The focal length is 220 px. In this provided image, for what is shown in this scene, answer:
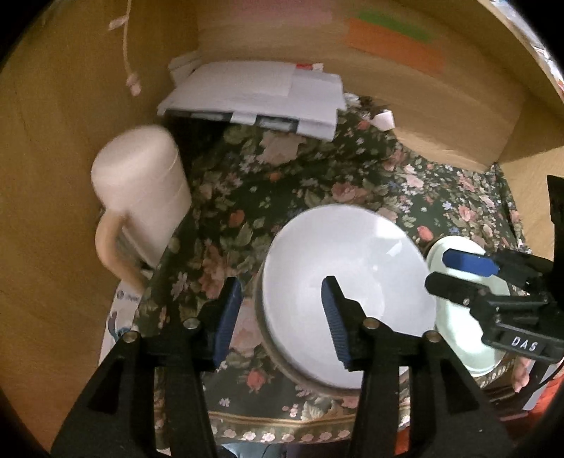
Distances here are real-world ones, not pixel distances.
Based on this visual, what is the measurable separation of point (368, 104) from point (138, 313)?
1.377ft

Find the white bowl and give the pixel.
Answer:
[347,292]

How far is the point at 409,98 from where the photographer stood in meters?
0.323

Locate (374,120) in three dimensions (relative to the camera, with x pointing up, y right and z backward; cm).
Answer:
(17.9, 15.4, -30.7)

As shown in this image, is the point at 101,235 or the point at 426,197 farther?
the point at 426,197

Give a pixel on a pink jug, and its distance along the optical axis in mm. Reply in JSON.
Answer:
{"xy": [141, 193], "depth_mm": 133}

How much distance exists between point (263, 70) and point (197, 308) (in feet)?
1.019

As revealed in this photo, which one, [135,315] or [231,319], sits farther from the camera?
[135,315]

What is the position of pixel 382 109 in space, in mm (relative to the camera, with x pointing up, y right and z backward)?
(205, 174, -306)

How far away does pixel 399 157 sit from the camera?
35.6 cm

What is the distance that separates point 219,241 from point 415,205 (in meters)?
0.307

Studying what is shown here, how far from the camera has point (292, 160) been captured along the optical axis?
295 mm

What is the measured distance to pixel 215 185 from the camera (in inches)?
11.25

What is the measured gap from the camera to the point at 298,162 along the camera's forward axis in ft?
1.004

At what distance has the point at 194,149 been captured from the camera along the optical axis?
0.271 meters

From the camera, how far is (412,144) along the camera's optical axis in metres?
0.403

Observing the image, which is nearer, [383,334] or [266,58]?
[383,334]

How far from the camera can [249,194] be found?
0.291m

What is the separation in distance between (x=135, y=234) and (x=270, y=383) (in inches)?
6.97
